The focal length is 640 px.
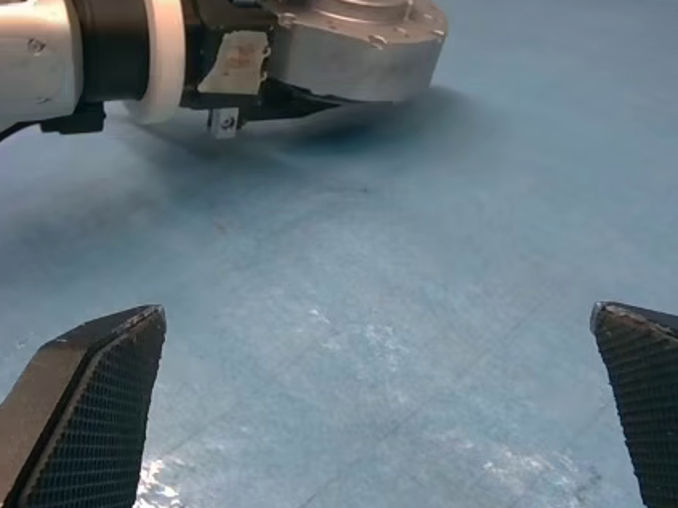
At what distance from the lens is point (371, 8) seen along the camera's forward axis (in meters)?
0.26

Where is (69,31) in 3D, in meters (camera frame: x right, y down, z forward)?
(-0.088, -0.073, 0.202)

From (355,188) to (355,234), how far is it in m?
0.03

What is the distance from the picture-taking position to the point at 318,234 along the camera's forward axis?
23.9 cm

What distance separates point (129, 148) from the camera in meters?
0.30

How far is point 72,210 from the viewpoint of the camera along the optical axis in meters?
0.26

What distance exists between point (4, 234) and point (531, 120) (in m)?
0.24

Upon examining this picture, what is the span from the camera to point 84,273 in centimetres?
22.6

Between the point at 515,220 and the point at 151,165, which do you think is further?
the point at 151,165

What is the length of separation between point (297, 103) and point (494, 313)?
131 mm

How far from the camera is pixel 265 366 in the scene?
0.620 ft

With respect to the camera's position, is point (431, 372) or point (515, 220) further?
point (515, 220)

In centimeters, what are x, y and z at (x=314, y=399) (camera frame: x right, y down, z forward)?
(-0.7, 4.1, 18.0)

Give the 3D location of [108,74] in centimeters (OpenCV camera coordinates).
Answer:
(-8.0, -6.3, 21.7)

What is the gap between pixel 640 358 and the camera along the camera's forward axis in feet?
0.30

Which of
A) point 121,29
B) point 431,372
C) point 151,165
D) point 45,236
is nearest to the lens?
point 431,372

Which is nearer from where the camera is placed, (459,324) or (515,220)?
(459,324)

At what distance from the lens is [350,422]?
17.3 cm

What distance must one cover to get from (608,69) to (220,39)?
0.23 m

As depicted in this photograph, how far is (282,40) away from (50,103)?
9.0cm

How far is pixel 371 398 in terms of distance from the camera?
17.9cm

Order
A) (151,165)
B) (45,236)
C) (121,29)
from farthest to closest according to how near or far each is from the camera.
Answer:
(151,165), (45,236), (121,29)

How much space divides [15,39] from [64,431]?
0.559 feet
